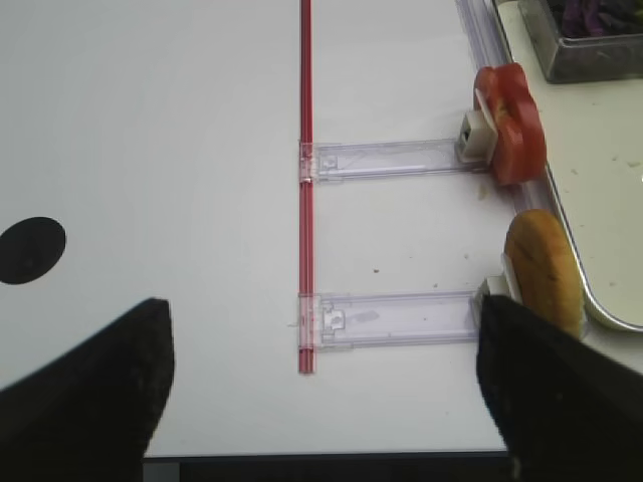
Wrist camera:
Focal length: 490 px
Q1. camera to the point at column 451, row 390 distance pls
Tell me briefly.
A1. Measured from the camera, the point at column 451, row 390 is 12.4 inches away.

Q2. For this image, is the point at column 197, row 280 less than 6.2 inches away from the camera?
A2. No.

Q3. How far is the point at column 281, row 31 from where the picture was taken? Tell me briefly.
A3. The distance between the lens and the point at column 281, row 31 is 20.0 inches.

